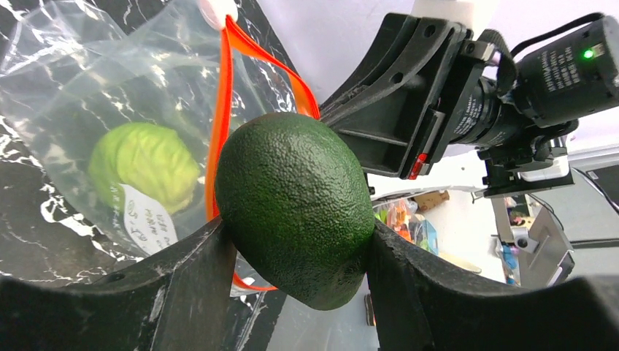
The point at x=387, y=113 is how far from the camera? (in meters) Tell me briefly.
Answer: Along the camera's viewing axis, the point at x=387, y=113 is 0.205 meters out.
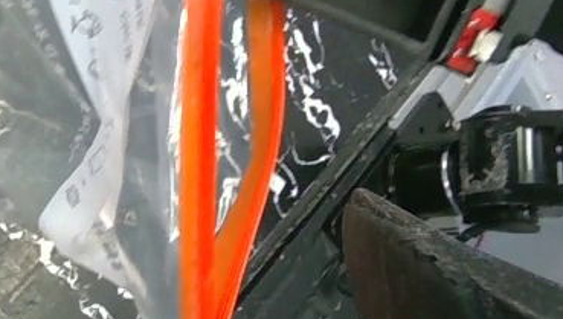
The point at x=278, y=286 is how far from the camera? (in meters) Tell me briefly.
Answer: Along the camera's viewing axis, the point at x=278, y=286 is 0.496 meters out.
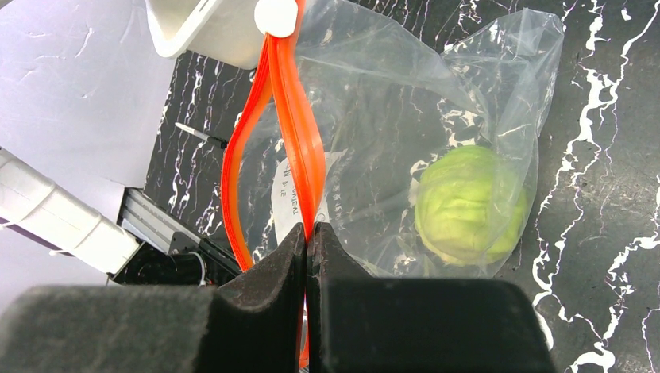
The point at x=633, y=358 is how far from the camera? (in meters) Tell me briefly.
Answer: Along the camera's viewing axis, the point at x=633, y=358 is 0.260 meters out.
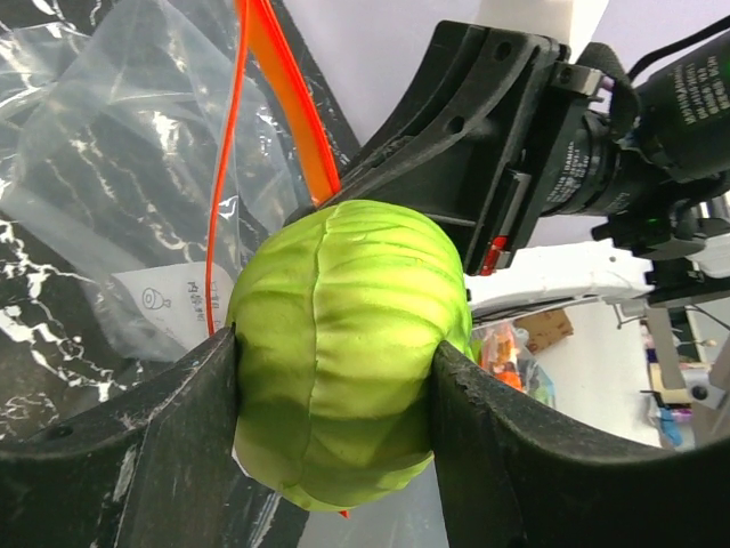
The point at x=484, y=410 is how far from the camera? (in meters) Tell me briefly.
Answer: Along the camera's viewing axis, the point at x=484, y=410 is 0.086 meters out.
